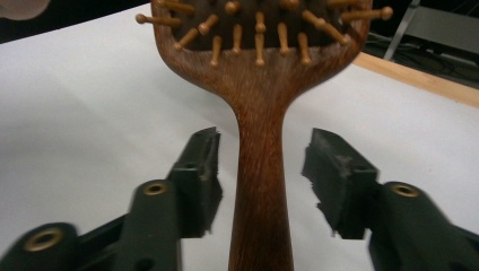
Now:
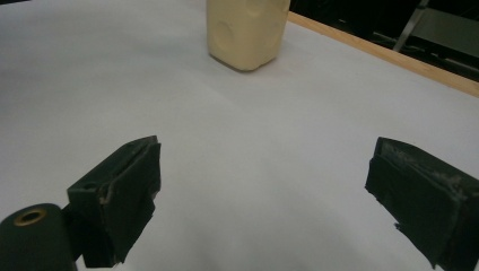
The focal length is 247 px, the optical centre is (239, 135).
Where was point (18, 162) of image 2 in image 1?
[17, 230]
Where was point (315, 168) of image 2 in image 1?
hidden
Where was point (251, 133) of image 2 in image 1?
hidden
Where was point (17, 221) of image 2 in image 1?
on the gripper
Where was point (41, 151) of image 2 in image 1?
[41, 216]
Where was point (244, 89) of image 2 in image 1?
hidden
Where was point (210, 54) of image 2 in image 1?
hidden
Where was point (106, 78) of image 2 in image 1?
[105, 122]
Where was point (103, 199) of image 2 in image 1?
on the gripper
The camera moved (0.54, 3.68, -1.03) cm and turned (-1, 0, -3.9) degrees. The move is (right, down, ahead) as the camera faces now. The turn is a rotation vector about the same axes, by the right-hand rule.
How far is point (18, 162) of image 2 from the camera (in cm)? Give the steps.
Match in image 1: (17, 230)
Lens distortion: small
With the camera's turn undone = (17, 230) rotated by (1, 0, 3.9) degrees = (13, 210)
Shift in y = 210 - 162 = 48 px
Pixels from centre = 210 - 135 = 75 px
Depth = (focal length * move down - pixels from centre * move ahead) / shift = (247 * 3.68 - 75 * (-1.03)) / 48 = (908.96 - (-77.25)) / 48 = 986.21 / 48 = 20.5 cm
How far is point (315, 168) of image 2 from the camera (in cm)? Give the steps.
Match in image 1: hidden, so can't triangulate
Depth by eye: about 21.9 cm
